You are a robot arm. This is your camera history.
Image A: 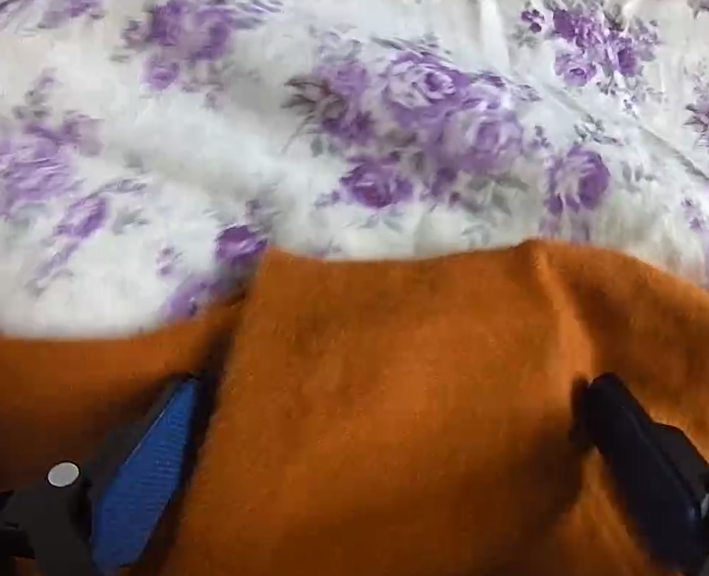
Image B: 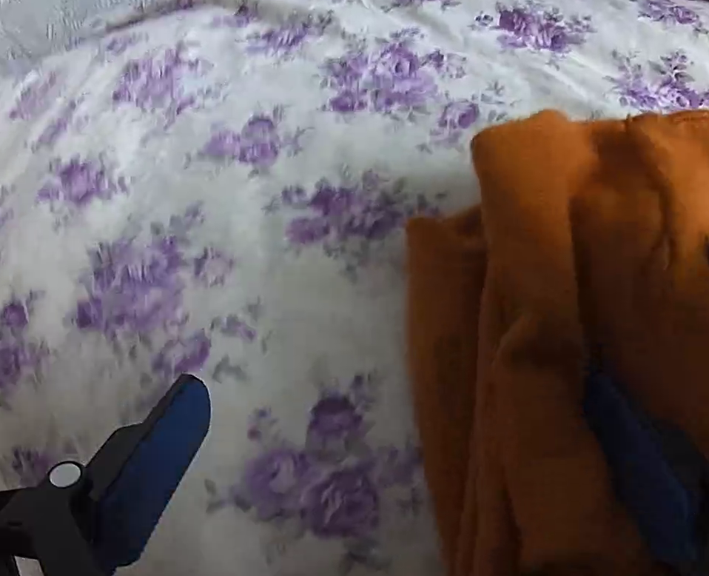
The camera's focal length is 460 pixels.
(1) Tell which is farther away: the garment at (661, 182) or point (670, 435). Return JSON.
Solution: {"result": "garment at (661, 182)"}
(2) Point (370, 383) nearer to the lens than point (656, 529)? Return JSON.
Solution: {"result": false}
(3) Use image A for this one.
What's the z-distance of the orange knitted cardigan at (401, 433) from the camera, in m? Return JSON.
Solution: {"result_m": 0.088}
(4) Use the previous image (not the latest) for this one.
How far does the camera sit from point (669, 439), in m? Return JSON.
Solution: {"result_m": 0.071}
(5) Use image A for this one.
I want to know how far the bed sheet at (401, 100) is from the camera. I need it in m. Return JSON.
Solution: {"result_m": 0.126}
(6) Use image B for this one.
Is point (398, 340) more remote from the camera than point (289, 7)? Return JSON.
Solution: {"result": false}
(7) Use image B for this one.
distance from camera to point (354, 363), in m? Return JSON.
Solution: {"result_m": 0.141}
